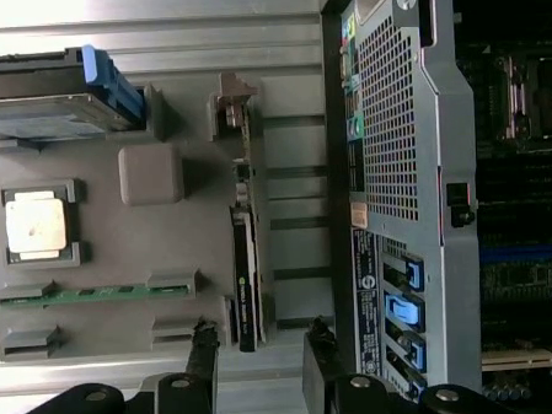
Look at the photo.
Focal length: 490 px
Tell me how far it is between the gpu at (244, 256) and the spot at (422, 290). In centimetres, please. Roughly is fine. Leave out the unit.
11
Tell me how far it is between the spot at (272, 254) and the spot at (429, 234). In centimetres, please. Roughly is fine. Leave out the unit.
17
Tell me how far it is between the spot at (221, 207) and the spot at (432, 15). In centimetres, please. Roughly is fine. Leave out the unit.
20
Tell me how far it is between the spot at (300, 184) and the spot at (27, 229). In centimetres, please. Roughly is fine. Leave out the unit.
21
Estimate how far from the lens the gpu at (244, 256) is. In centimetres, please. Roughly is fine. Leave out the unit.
30
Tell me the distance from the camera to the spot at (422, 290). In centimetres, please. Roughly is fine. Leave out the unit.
24
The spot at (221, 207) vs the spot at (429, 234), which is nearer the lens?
spot at (429, 234)
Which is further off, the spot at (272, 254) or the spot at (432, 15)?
spot at (272, 254)
